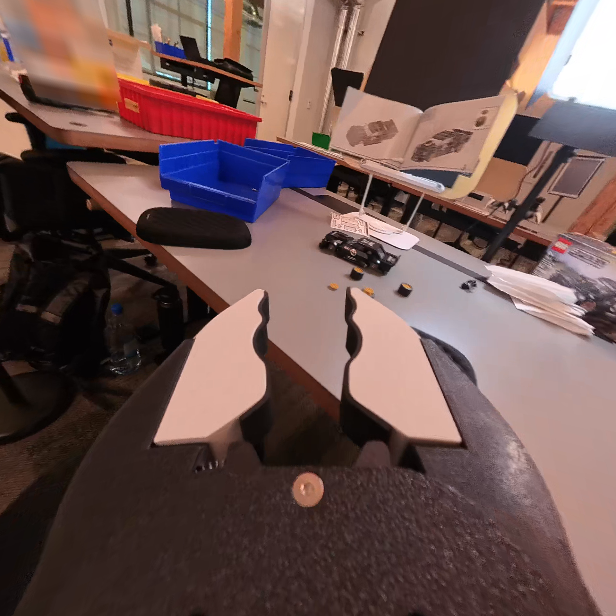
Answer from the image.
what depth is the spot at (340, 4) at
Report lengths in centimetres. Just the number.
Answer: 417.5
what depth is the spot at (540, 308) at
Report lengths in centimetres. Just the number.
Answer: 55.0
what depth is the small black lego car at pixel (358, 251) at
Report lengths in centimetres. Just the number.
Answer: 52.4
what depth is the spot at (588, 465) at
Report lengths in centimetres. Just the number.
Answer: 27.0
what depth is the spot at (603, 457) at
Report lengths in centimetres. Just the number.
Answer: 28.5
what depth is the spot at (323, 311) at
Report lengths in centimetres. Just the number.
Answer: 37.5
